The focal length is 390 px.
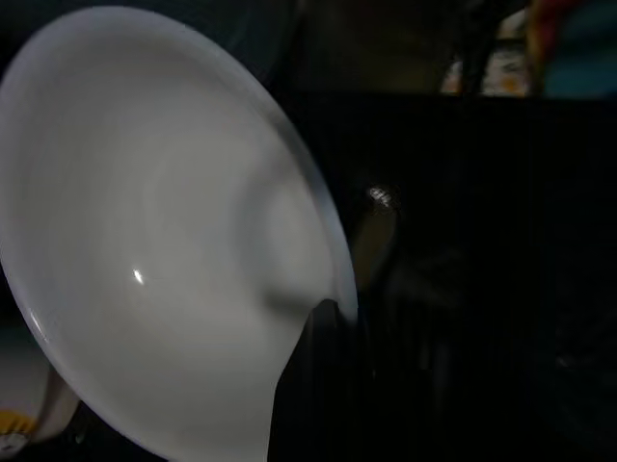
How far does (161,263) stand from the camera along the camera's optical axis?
161 millimetres

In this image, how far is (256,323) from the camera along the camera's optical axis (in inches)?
5.81

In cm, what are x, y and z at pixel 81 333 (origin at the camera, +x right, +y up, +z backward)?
(-9.3, -4.1, -15.5)

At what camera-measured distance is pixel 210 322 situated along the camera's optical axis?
0.517 ft

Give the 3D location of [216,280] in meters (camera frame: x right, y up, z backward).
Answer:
(-0.038, -0.019, -0.155)

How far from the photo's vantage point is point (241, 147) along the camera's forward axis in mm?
121

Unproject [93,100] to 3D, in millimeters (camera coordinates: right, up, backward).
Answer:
(-70, 42, -123)

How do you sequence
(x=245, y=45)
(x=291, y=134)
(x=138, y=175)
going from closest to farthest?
(x=291, y=134) → (x=138, y=175) → (x=245, y=45)

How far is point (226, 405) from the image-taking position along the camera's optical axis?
0.14 m

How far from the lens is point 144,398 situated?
0.15m

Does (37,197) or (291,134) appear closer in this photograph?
(291,134)

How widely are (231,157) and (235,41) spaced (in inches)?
4.91

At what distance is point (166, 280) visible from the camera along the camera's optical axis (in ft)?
0.53

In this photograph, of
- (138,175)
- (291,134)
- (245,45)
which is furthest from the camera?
(245,45)

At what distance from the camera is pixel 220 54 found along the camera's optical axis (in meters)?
0.08

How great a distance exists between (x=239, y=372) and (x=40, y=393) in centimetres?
15.0

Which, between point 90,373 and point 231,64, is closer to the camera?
point 231,64

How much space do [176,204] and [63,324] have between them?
0.07 m

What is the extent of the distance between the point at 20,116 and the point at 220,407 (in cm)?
11.7

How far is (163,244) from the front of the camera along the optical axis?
6.23 inches

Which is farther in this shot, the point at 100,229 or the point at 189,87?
the point at 100,229

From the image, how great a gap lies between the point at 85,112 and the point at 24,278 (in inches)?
2.72

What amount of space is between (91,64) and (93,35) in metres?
0.01
